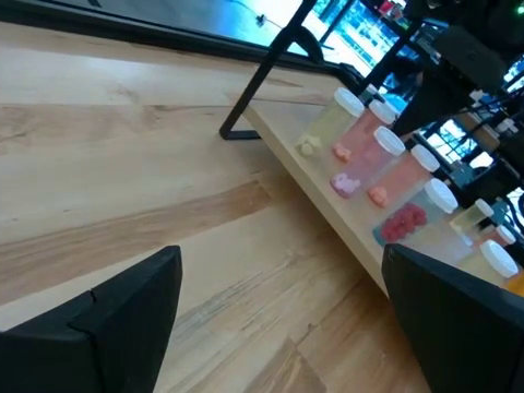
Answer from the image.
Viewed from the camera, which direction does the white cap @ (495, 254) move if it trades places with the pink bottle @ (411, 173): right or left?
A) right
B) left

B

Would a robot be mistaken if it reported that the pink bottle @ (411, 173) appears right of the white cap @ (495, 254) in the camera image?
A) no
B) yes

B

